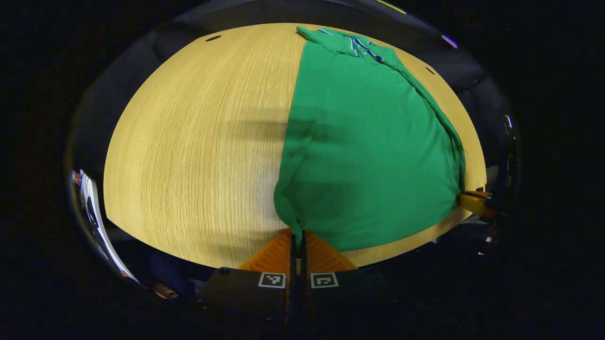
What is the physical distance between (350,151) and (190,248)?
0.21 m

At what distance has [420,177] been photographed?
0.15 m

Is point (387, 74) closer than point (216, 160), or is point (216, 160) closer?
point (216, 160)

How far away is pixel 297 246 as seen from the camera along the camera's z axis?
11.5 cm

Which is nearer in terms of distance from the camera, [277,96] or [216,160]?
[216,160]

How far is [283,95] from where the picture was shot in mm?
155

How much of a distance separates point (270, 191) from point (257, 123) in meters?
0.08

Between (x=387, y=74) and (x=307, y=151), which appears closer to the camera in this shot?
(x=307, y=151)

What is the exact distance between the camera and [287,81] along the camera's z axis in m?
0.16

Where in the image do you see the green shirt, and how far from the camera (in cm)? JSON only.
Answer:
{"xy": [369, 156], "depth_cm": 14.9}

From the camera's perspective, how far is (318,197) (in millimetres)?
136

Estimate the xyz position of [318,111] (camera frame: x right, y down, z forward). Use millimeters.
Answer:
(18, -77, 153)

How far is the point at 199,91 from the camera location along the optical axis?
146 mm

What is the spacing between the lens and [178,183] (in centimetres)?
12.2

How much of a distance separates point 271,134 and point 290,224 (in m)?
0.10

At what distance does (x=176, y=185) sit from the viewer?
0.12m

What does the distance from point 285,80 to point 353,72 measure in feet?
0.36

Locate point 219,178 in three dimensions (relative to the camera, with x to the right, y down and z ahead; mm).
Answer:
(-80, 6, 131)
